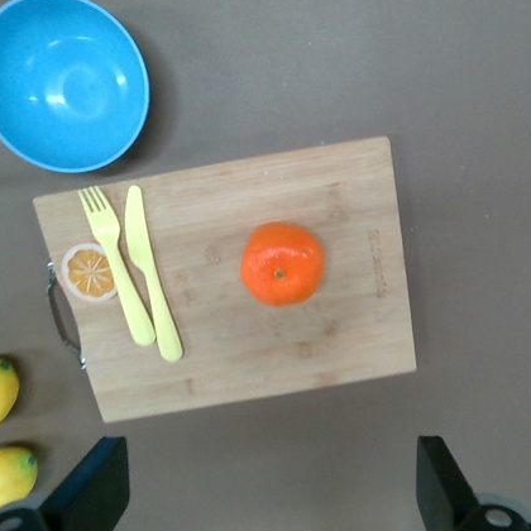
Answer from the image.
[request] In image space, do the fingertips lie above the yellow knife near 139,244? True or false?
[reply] false
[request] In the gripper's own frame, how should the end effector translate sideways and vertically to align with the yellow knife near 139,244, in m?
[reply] left by 0.144 m, then up by 0.053 m
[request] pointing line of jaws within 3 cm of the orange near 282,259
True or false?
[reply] false
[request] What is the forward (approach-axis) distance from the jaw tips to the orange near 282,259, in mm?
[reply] 251 mm
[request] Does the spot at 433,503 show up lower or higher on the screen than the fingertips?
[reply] lower
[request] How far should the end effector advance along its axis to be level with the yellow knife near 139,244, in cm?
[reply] 29.6 cm
